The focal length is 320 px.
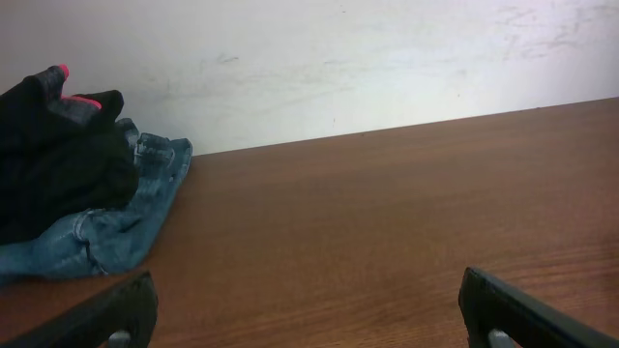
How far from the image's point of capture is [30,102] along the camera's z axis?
0.344 m

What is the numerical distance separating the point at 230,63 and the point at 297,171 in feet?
0.741

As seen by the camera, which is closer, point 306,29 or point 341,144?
point 306,29

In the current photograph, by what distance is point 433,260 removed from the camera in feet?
1.101

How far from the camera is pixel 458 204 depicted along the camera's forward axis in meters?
0.416

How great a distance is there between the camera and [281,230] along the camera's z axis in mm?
402

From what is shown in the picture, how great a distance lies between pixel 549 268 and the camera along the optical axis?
313 millimetres

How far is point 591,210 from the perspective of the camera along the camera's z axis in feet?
1.254

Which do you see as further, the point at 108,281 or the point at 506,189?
the point at 506,189

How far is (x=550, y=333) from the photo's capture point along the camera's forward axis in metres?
0.060

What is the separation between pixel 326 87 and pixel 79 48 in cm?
42.0

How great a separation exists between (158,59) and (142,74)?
4.0 cm

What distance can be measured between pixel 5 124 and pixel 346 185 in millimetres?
411

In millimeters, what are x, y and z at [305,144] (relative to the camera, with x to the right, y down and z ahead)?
(-12, -64, 631)

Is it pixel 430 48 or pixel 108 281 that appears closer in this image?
pixel 108 281

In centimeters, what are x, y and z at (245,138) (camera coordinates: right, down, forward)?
(-13.1, -7.5, 62.4)

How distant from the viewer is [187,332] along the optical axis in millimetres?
286

